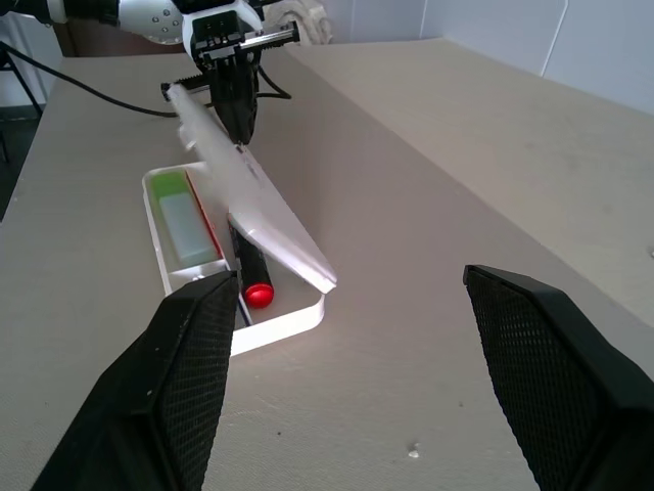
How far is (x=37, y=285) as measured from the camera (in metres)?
0.27

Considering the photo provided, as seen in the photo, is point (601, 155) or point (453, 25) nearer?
point (601, 155)

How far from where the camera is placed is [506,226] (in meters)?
0.34

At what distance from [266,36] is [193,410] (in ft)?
0.99

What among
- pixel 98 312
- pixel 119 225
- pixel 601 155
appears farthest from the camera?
pixel 601 155

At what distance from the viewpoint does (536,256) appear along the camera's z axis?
30.8cm

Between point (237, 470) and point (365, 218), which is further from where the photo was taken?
point (365, 218)

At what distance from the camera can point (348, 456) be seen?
18.8cm

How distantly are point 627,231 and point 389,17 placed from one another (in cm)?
84.8

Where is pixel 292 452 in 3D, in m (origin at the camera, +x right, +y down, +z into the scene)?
(-0.013, 0.098, 0.189)

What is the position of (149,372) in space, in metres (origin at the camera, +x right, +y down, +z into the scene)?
(-0.026, 0.019, 0.061)

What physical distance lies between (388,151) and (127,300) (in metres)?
0.30

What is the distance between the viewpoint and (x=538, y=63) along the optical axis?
2.241ft

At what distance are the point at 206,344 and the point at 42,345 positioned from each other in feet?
0.70

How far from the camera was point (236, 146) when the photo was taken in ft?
0.99

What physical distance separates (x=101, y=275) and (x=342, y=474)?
20.5 cm

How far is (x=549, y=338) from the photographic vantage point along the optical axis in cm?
6.8

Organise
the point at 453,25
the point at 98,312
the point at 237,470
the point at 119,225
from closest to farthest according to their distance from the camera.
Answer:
the point at 237,470, the point at 98,312, the point at 119,225, the point at 453,25

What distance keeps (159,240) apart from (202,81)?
0.447 ft

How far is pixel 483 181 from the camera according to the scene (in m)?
0.39

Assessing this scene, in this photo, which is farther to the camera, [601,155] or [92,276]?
[601,155]

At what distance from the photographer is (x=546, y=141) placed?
1.551 feet

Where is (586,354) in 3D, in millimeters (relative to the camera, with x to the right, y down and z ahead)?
(41, 17, 62)
